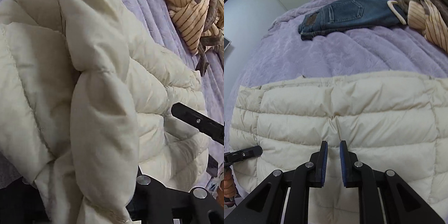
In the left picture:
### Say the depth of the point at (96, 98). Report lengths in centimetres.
6.5 centimetres from the camera.

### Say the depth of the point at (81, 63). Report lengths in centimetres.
6.7 centimetres from the camera.

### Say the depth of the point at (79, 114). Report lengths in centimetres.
6.8 centimetres from the camera.

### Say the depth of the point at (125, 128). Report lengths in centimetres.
6.6 centimetres from the camera.

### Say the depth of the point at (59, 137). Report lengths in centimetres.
7.7 centimetres from the camera.

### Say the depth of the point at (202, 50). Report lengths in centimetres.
58.1 centimetres from the camera.

